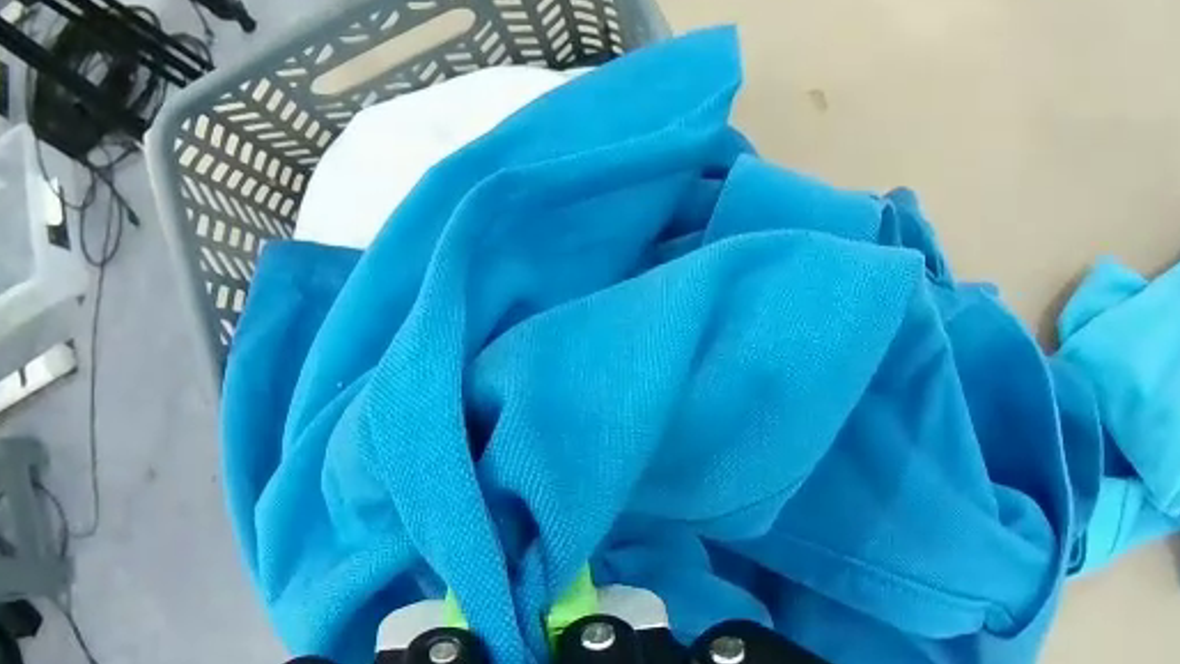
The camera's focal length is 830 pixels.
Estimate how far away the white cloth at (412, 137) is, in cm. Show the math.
True size ≈ 12.9 cm
Opposite edges: (297, 234), (498, 66)
Size in the image = √((498 - 297)² + (234 - 66)²) = 262 px
Depth = focal length × true size / size in the image = 830 × 12.9 / 262 = 40.9 cm
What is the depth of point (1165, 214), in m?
0.358
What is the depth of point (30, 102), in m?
1.598
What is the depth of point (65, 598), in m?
1.470
